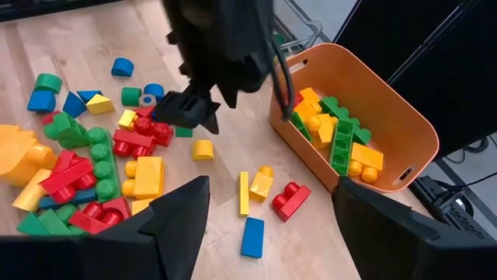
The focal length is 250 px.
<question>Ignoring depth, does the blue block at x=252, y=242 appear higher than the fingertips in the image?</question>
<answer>No</answer>
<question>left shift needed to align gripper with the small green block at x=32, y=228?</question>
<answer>Yes</answer>
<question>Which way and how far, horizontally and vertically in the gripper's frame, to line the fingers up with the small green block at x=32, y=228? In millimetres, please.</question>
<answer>303 millimeters to the left and 171 millimeters down</answer>
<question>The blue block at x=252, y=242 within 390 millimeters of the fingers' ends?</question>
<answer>Yes</answer>
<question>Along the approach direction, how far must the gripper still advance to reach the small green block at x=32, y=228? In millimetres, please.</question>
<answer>Roughly 175 millimeters</answer>
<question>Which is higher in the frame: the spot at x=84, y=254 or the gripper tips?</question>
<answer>The gripper tips</answer>
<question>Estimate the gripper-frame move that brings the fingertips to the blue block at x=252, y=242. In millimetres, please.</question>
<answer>6 millimeters to the left, 223 millimeters down and 209 millimeters forward</answer>
